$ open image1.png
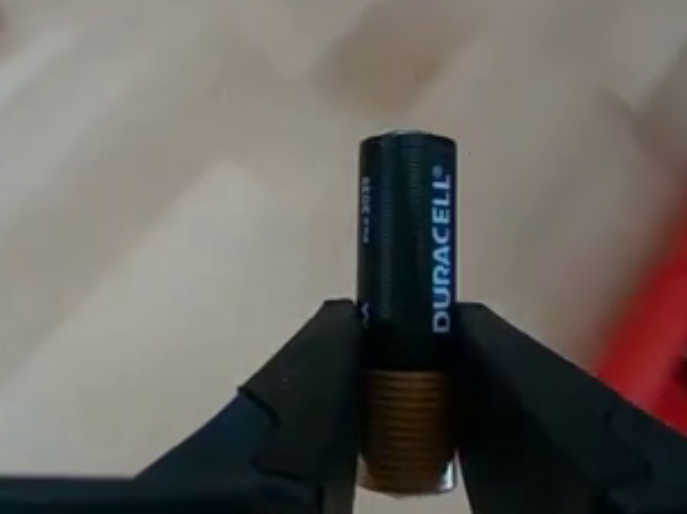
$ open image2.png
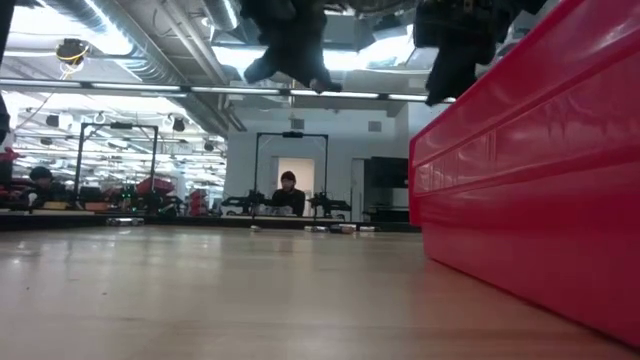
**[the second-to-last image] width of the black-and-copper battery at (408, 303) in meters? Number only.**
0.013

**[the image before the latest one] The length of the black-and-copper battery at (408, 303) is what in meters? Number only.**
0.049

